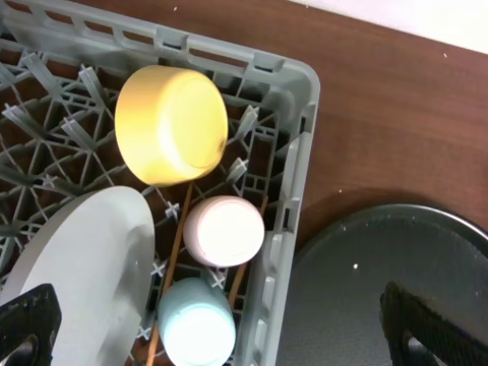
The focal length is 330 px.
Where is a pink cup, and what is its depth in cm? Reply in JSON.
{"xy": [225, 225], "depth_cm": 27.8}
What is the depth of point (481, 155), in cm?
45.3
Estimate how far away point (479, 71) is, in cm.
47.7
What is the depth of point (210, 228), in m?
0.276
